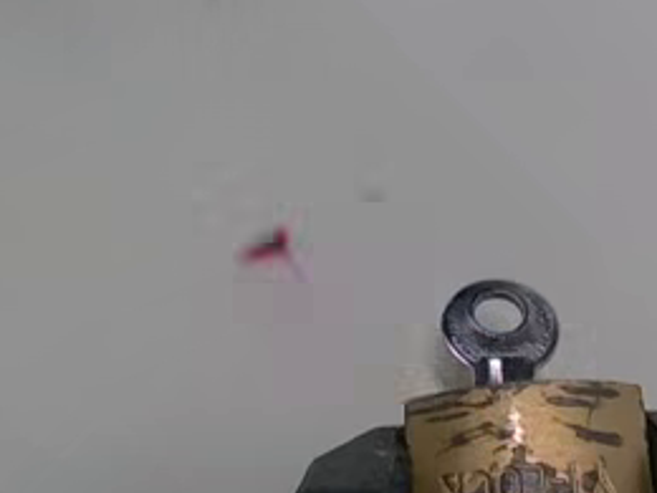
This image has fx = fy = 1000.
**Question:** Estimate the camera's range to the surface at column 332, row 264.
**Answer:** 4.9 in

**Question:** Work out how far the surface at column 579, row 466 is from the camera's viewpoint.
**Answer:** 3.4 in

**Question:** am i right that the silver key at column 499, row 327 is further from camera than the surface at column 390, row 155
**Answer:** no

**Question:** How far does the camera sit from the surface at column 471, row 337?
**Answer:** 4.2 in

